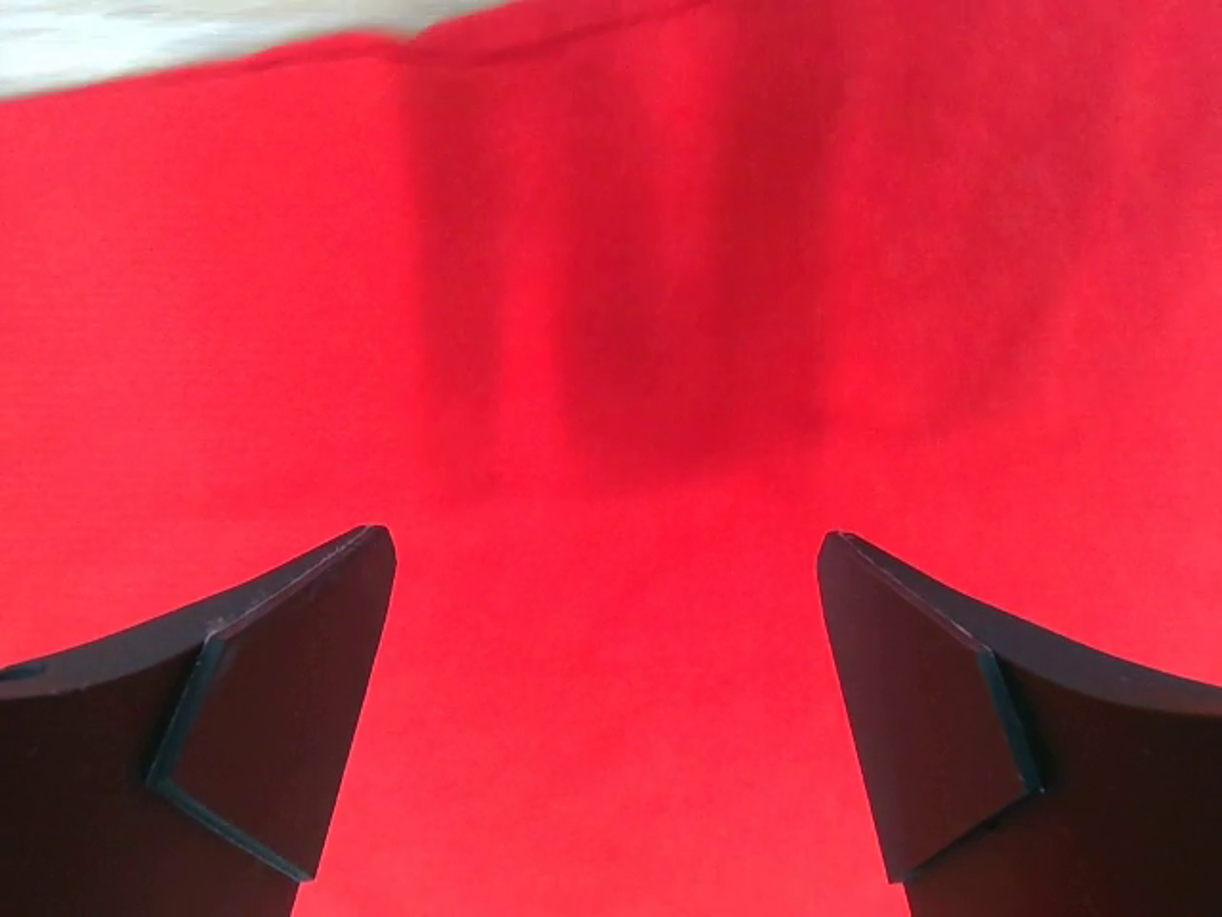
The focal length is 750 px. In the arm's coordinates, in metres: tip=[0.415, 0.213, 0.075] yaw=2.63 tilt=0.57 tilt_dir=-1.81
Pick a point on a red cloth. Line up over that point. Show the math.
Red cloth: pixel (625, 297)
Where the gripper would land: (636, 464)
Offset right in the picture ~ -0.004 m
Offset up in the picture ~ 0.044 m
Picture right, in the arm's axes = (cos(yaw), sin(yaw)) = (cos(2.63), sin(2.63)) = (-0.872, 0.490)
Picture up, in the arm's axes = (-sin(yaw), cos(yaw)) = (-0.490, -0.872)
Move = offset right * picture right + offset up * picture up = -0.004 * (-0.872, 0.490) + 0.044 * (-0.490, -0.872) = (-0.018, -0.040) m
Target = tip + move = (0.415, 0.213) + (-0.018, -0.040) = (0.397, 0.173) m
Length of the move = sqrt((-0.018)**2 + (-0.040)**2) = 0.044 m
Lined up to begin with (within 0.02 m)? 0.044 >= 0.02, so no
